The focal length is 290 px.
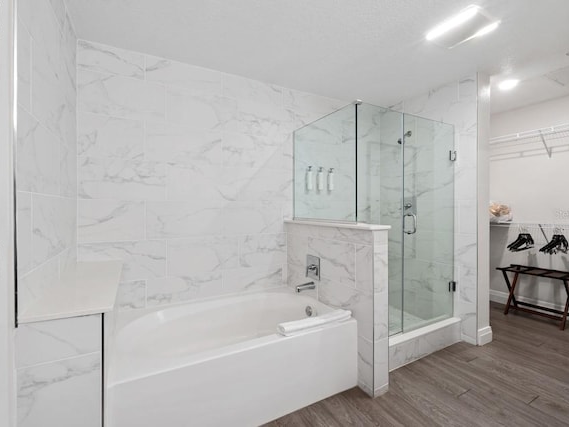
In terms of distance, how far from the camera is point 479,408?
1.67 m

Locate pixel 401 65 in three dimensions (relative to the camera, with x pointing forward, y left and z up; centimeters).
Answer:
(235, -96, 121)

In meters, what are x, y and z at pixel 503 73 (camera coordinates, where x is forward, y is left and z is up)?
(2.48, -1.89, 1.21)

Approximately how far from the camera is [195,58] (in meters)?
2.22

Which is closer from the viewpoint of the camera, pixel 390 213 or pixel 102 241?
pixel 102 241

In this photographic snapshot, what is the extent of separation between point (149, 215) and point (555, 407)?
2.87m

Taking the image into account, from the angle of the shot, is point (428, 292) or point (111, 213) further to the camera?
point (428, 292)

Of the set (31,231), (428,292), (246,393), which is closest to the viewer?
(31,231)

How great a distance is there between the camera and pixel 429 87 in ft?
9.16

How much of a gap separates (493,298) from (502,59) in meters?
2.79

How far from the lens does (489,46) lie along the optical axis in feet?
6.78

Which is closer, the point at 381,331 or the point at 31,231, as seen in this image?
the point at 31,231

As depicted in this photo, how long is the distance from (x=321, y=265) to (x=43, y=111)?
6.27 feet

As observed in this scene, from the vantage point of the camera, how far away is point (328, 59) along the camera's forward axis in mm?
2243

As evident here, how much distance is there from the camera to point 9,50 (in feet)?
3.11

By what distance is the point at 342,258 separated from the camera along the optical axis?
6.74 feet

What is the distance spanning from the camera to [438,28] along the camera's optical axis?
185 centimetres

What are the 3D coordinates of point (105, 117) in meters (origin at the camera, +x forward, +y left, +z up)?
(2.03, 1.27, 0.68)

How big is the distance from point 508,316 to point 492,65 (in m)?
2.53

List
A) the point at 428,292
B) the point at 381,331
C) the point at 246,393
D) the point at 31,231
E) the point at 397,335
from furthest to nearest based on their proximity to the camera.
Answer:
the point at 428,292, the point at 397,335, the point at 381,331, the point at 246,393, the point at 31,231

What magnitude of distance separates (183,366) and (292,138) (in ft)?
6.99

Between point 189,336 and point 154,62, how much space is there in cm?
210

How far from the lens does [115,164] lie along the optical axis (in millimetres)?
2060
